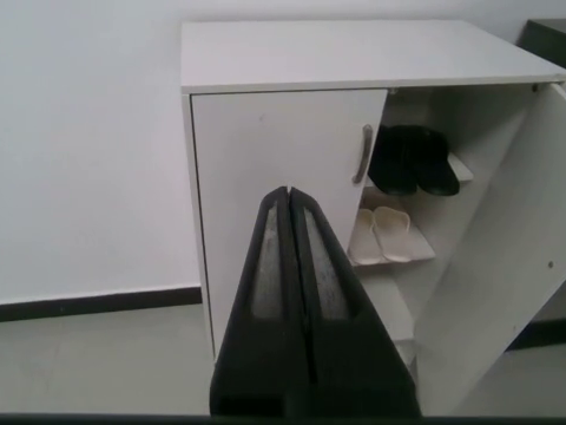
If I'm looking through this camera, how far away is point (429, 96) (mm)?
696 millimeters
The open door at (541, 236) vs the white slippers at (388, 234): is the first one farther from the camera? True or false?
false
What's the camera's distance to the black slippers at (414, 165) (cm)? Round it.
59 centimeters
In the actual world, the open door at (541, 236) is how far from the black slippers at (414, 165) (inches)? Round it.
7 inches
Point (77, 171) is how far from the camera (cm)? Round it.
64 centimeters
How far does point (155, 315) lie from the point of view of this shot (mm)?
889 millimeters
